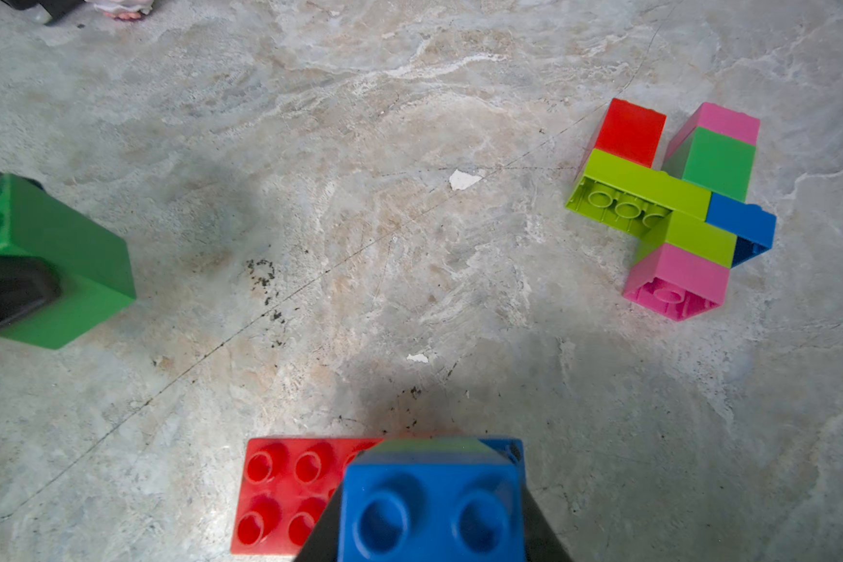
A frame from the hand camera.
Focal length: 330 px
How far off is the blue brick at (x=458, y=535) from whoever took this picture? 57 mm
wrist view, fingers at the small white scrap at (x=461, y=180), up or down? up
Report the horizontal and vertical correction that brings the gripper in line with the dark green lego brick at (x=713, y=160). right by 166 mm, then up by 63 mm
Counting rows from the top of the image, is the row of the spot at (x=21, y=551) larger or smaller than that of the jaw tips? larger
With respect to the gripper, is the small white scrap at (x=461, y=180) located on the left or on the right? right
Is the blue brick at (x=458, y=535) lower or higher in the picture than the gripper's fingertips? lower
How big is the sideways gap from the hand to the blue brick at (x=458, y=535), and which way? right by 6 mm
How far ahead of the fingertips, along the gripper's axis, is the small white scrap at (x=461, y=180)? 165 mm
